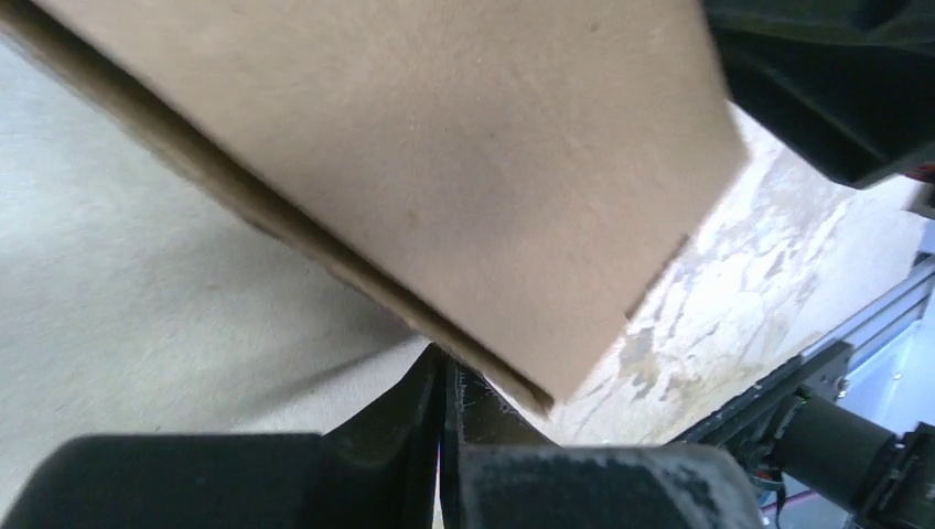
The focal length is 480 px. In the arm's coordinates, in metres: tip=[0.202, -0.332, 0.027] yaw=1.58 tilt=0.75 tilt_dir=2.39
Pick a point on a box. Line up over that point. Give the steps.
Box: at (482, 148)
Where the gripper would land: (450, 345)
Gap right in the picture ≈ -0.015 m, ignoring height (the point only appears right of the landing spot because of the viewpoint)
Gap up in the picture ≈ 0.062 m
Picture right, in the arm's axes = (cos(yaw), sin(yaw)) = (cos(1.58), sin(1.58)) = (-0.009, 1.000)
Picture up, in the arm's axes = (-sin(yaw), cos(yaw)) = (-1.000, -0.009)
Move = gap right * picture right + gap up * picture up = -0.015 * (-0.009, 1.000) + 0.062 * (-1.000, -0.009) = (-0.062, -0.016) m
New position = tip + move = (0.202, -0.332) + (-0.062, -0.016) = (0.140, -0.348) m
Length of the move = sqrt((-0.062)^2 + (-0.016)^2) = 0.064 m
Lined up already (within 0.02 m)? 0.064 >= 0.02, so no
